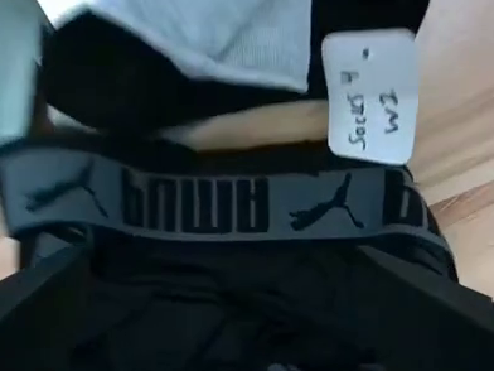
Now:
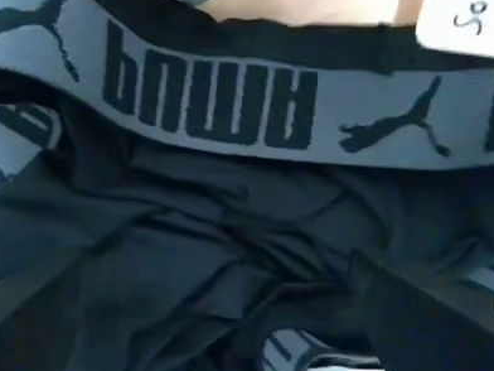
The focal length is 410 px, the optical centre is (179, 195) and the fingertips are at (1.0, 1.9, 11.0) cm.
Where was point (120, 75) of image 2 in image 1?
[132, 201]
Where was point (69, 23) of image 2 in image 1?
[97, 179]
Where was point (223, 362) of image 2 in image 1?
out of view
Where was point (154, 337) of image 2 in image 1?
out of view
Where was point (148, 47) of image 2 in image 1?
[149, 176]
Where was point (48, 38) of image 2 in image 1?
[85, 194]
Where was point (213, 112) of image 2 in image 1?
[198, 215]
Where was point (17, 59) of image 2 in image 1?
[68, 213]
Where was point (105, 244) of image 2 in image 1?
[133, 316]
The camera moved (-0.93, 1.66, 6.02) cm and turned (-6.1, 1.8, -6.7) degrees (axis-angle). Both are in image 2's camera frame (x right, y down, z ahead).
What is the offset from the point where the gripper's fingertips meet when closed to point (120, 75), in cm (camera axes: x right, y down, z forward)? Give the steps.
Match in image 1: (132, 201)
Lens distortion: small
Without the rotation = (132, 201) rotated by (6.1, -1.8, 6.7) degrees = (121, 151)
Shift in y = 151 - 75 = 76 px
Pixels from centre = 151 - 195 = -44 px
Depth = (focal length · move down - pixels from centre · move ahead) / shift = (410 · 1.66 - (-44) · 6.02) / 76 = (680.6 - (-264.88)) / 76 = 945.48 / 76 = 12.4 cm
Right of the camera = (x - centre x) · depth / focal length = (120 - 179) · 12.4 / 410 = -1.8 cm
Down from the camera = (y - centre y) · depth / focal length = (75 - 195) · 12.4 / 410 = -3.6 cm
Offset = (right, down, depth) - fingertips = (-1.8, -3.6, 12.4) - (1.0, 1.9, 11.0) = (-2.8, -5.5, 1.4) cm
Would closing now pinch that exact spot? no
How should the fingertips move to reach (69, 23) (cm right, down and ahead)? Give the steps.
Match in image 1: (97, 179)
Lens distortion: small
Without the rotation = (97, 179) rotated by (6.1, -1.8, 6.7) degrees = (88, 124)
Shift in y = 124 - 23 = 101 px
Pixels from centre = 124 - 195 = -71 px
Depth = (focal length · move down - pixels from centre · move ahead) / shift = (410 · 1.66 - (-71) · 6.02) / 101 = (680.6 - (-427.42)) / 101 = 1108.02 / 101 = 11.0 cm
Right of the camera = (x - centre x) · depth / focal length = (69 - 179) · 11.0 / 410 = -3.0 cm
Down from the camera = (y - centre y) · depth / focal length = (23 - 195) · 11.0 / 410 = -4.6 cm
Offset = (right, down, depth) - fingertips = (-3.0, -4.6, 11.0) - (1.0, 1.9, 11.0) = (-4.0, -6.5, 0.0) cm
Would closing now pinch that exact spot? no
